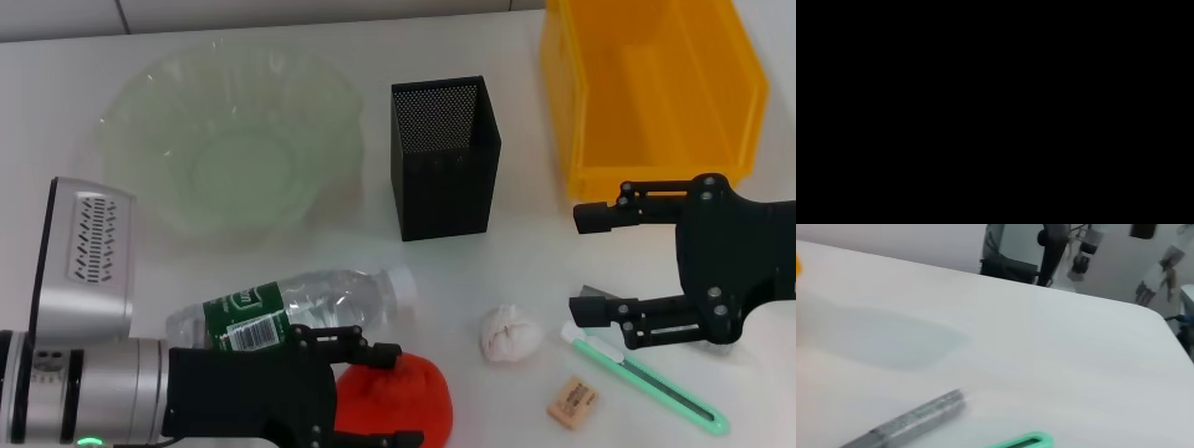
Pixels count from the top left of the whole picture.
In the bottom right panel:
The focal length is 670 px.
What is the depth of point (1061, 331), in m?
0.596
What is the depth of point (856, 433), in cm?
38.3
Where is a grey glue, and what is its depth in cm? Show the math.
Location: (899, 431)
Edges: (891, 420), (903, 444)
Size in pixels = √((903 − 891)² + (444 − 420)²) = 27 px
True size ≈ 1.5 cm
Depth = focal length × true size ÷ size in pixels = 670 × 1.5 ÷ 27 = 37.2 cm
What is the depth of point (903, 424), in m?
0.379
